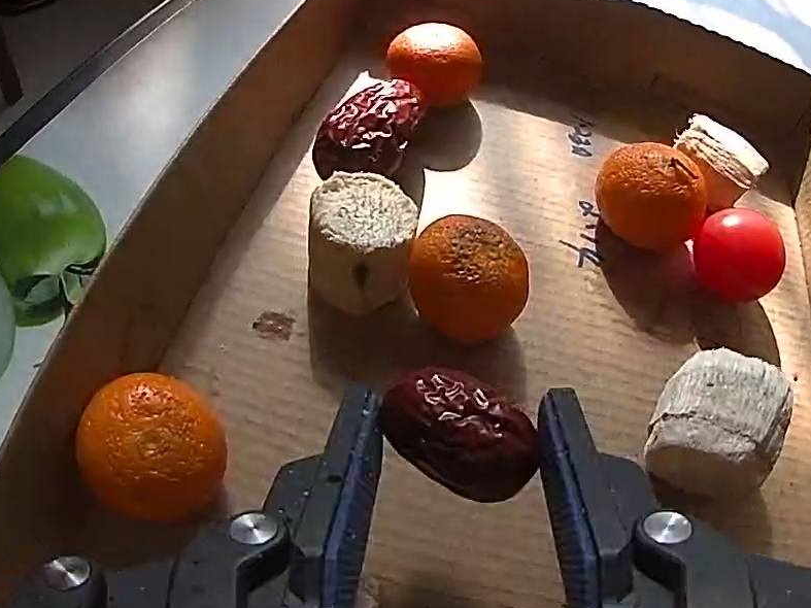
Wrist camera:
1. To centre the red tomato at [735, 247] in the photo, should the camera be panned right or left?
right
2. Should a rope on the red tomato at [735, 247] be pulled rightwards to centre it in the frame?
no
3. If depth is the z coordinate along the optical axis, pointing away from the lens, is the depth of the red tomato at [735, 247] higher than that of the wrinkled red date at [449, 424]?
yes
